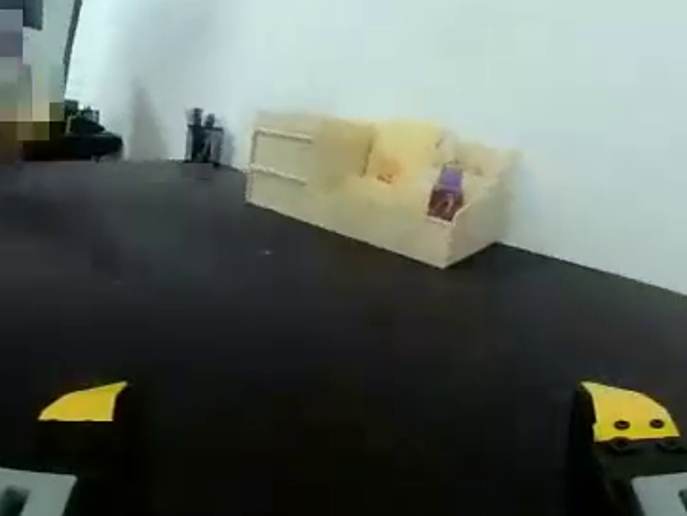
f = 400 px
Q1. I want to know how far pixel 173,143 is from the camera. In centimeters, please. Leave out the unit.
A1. 113.2

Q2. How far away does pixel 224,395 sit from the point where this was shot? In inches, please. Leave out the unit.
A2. 7.3

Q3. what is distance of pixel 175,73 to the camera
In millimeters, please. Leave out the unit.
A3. 1083

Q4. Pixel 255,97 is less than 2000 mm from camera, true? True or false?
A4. true

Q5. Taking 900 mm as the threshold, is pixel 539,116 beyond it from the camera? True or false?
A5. false

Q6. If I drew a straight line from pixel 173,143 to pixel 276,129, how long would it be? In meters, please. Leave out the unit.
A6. 0.732

